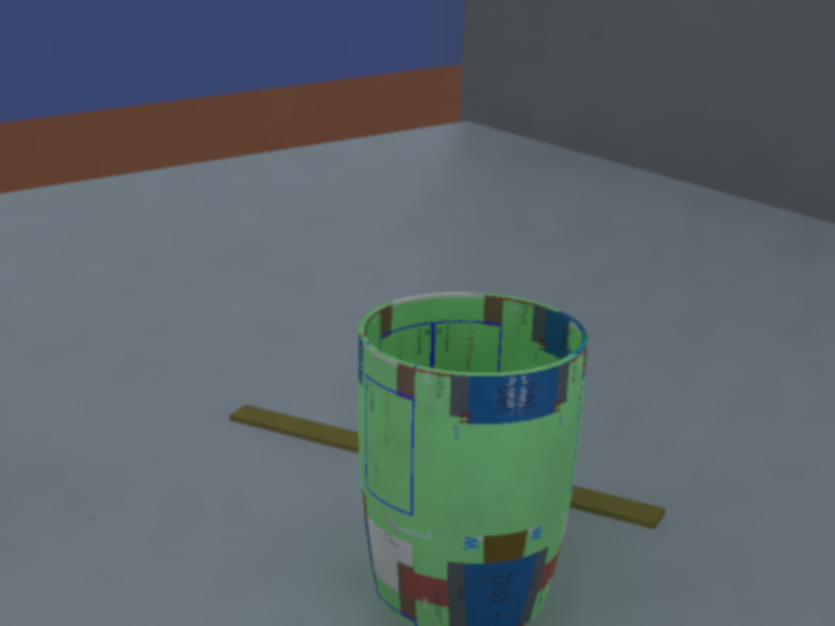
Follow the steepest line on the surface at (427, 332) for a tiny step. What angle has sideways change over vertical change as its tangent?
0°
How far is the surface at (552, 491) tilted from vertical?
4°
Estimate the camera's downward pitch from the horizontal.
21°
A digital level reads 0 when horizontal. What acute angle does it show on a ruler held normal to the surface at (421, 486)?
2°
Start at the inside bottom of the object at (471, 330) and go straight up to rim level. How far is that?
105 millimeters
